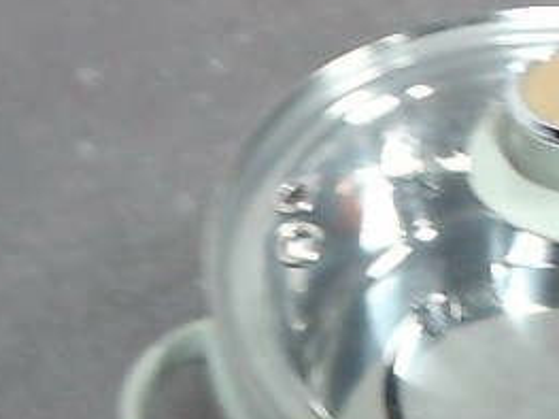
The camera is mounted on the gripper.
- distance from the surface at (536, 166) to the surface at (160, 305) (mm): 276
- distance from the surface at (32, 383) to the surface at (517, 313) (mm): 237
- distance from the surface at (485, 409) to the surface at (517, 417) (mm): 14
